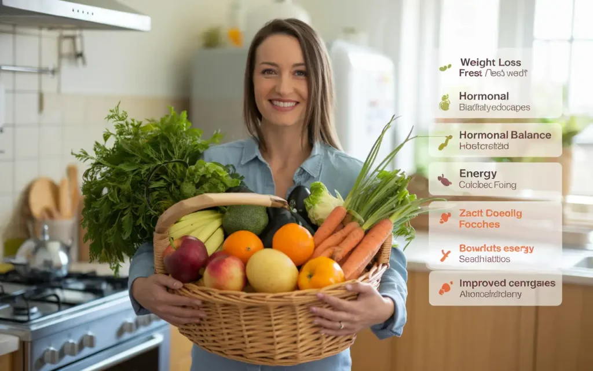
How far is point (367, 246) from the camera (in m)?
1.172
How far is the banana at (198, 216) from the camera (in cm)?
123.7
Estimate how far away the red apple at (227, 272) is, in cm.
106.0
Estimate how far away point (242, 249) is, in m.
1.133
